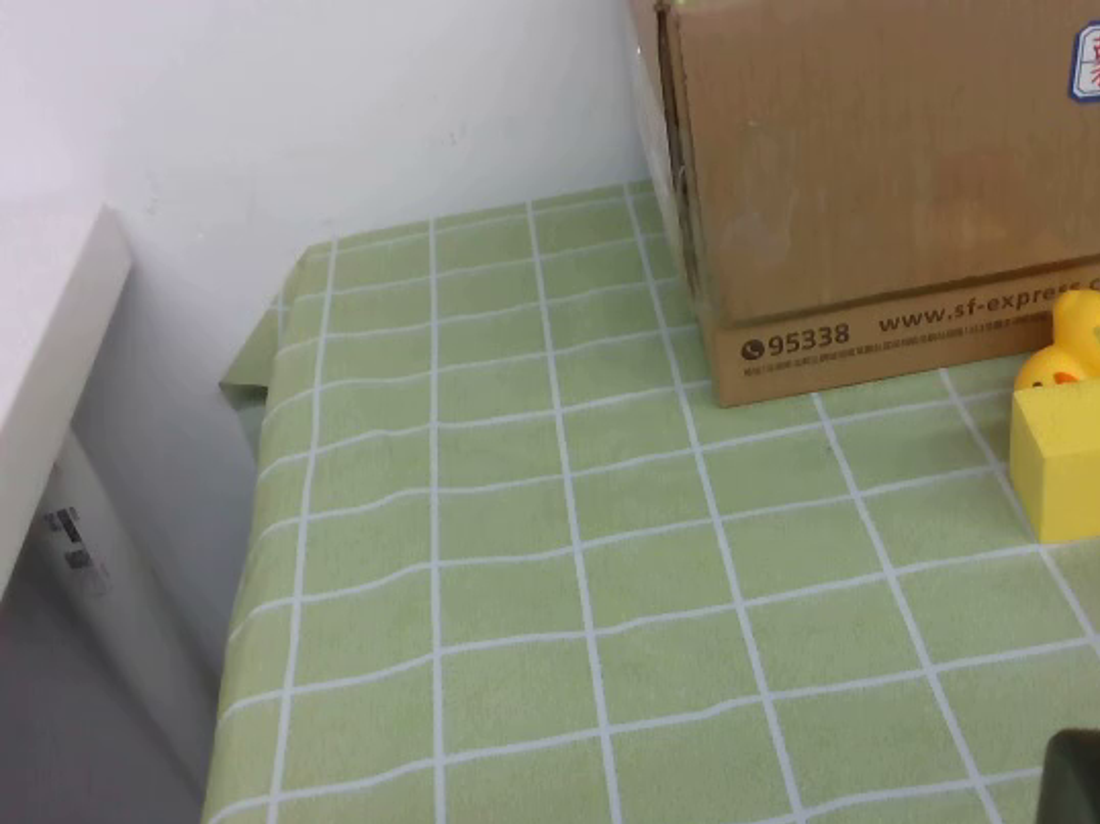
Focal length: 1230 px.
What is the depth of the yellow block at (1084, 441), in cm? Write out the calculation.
Physical span ~ 5.0 cm
Endpoints: (1076, 385), (1098, 535)
Span in pixels = sqrt((1098 - 1076)**2 + (535 - 385)**2) = 152 px
Distance = focal length * physical span / span in pixels = 1230 * 5.0 / 152 = 40.5 cm
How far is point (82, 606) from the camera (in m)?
0.725
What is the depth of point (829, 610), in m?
0.405
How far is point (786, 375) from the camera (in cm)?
48.6
